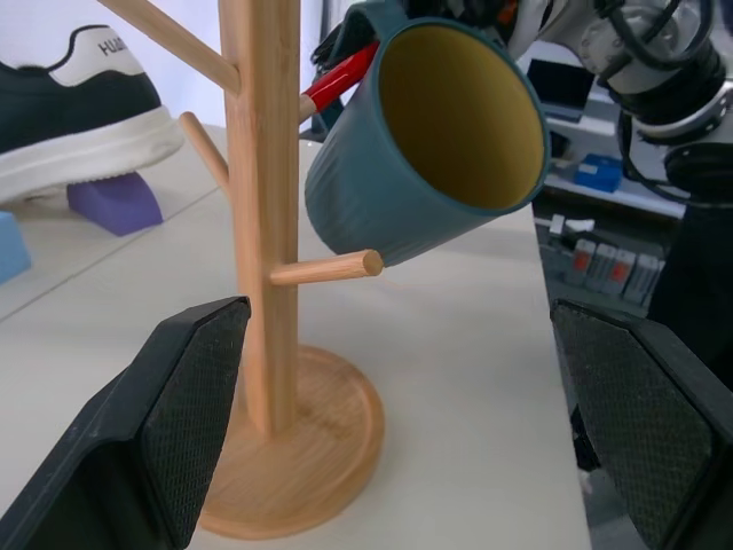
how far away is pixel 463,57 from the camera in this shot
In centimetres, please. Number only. 19.5
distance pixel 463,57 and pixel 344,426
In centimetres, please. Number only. 19.8
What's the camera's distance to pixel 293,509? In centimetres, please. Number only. 21.5
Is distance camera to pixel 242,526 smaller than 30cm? Yes
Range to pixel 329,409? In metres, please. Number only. 0.265
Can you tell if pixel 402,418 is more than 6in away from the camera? Yes
